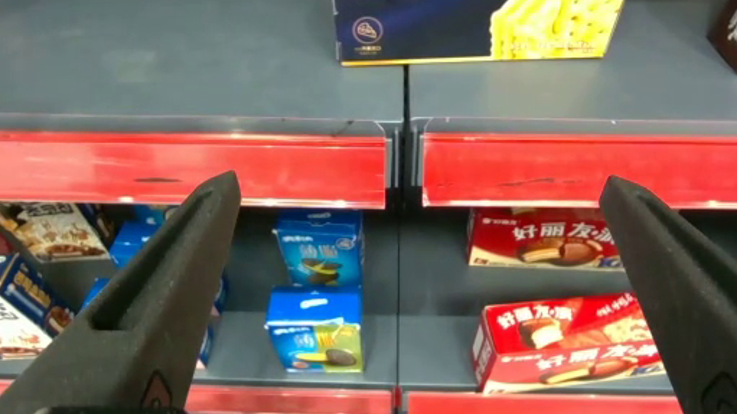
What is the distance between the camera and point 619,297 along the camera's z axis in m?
0.502

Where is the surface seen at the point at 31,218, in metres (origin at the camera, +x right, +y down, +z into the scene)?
(-0.445, 0.015, 0.637)

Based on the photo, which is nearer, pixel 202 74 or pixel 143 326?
pixel 143 326

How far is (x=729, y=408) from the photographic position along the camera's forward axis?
7.5cm

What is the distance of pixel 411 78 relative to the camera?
0.274 meters

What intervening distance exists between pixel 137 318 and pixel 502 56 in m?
0.255

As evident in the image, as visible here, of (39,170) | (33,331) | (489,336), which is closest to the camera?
(39,170)

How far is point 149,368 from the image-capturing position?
78 millimetres

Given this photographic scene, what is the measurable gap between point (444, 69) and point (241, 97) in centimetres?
11.9

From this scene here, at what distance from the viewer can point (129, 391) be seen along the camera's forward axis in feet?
0.234

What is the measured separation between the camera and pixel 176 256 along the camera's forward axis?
0.095 metres

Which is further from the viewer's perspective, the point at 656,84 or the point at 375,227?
the point at 375,227

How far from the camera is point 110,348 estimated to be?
0.074 meters

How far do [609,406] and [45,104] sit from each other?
2.078 feet

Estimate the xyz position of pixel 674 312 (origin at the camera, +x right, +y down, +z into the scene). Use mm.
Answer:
(62, 21, 92)

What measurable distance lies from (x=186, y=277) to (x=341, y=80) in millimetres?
204

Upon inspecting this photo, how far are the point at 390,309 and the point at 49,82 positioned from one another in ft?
1.525

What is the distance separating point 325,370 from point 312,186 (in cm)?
37.8

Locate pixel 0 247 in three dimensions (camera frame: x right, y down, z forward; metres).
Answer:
(-0.494, 0.054, 0.652)

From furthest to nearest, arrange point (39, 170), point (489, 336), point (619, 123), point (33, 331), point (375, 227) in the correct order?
point (375, 227), point (33, 331), point (489, 336), point (39, 170), point (619, 123)

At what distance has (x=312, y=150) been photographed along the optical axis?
252mm

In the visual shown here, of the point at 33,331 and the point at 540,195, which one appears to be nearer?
the point at 540,195

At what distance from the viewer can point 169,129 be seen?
26.0 cm
